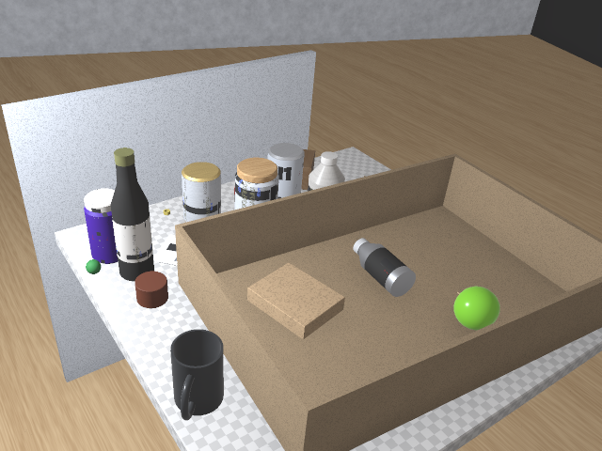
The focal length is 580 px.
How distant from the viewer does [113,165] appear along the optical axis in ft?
4.242

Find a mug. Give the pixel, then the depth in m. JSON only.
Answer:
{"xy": [198, 378], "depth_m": 0.719}

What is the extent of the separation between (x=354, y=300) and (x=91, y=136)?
2.220 feet

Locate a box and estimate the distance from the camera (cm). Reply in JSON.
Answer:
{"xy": [295, 300], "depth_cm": 91.9}

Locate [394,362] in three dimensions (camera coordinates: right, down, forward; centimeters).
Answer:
(13.7, 20.2, 86.4)

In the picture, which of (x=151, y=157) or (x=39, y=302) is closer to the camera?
(x=151, y=157)

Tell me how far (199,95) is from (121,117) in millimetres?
194

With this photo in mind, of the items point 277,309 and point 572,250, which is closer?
point 277,309

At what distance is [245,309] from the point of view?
0.932 metres

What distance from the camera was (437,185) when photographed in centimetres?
120.1

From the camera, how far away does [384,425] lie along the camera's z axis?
29.53 inches

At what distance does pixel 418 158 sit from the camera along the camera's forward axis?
2785mm

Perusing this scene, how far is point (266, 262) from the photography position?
1038 mm

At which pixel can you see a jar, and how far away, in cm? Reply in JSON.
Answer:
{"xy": [101, 225], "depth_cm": 95.2}

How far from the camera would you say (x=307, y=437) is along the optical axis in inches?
26.18

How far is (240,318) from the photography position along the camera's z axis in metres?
0.752

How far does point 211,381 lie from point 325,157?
493 millimetres

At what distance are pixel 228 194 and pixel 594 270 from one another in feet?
2.280

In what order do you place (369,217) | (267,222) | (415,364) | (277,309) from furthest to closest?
(369,217) → (267,222) → (277,309) → (415,364)

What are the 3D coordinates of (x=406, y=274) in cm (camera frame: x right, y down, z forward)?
(17.3, 8.1, 96.7)

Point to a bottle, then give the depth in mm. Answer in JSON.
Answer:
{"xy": [131, 219], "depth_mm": 902}
